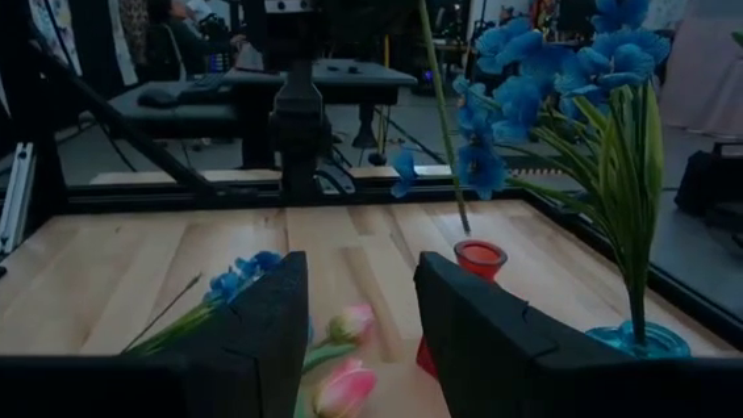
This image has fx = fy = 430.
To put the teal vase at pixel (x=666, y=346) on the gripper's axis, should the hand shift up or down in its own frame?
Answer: Move the gripper down.
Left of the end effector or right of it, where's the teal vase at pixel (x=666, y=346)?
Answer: Right.
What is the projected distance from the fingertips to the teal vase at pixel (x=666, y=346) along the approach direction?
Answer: The teal vase at pixel (x=666, y=346): 9.7 centimetres.
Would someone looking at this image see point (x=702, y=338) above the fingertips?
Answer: No.
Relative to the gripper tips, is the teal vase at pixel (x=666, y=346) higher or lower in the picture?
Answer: In the picture, the teal vase at pixel (x=666, y=346) appears lower than the gripper tips.
